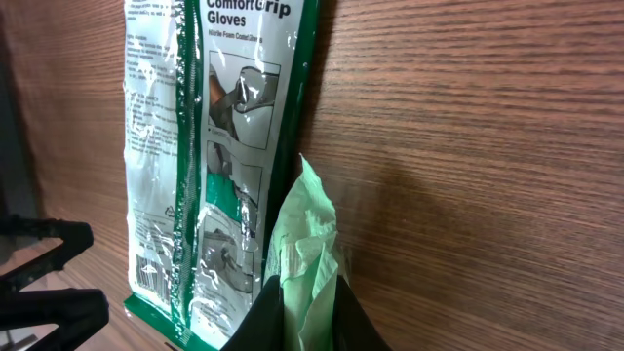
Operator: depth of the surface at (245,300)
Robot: 18.2 cm
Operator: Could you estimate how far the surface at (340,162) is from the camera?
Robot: 14.5 cm
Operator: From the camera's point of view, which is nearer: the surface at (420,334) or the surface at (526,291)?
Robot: the surface at (526,291)
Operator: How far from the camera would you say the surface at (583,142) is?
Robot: 9.8 cm
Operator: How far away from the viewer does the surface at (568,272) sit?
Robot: 10.7 cm
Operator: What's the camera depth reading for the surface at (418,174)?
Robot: 12.7 cm
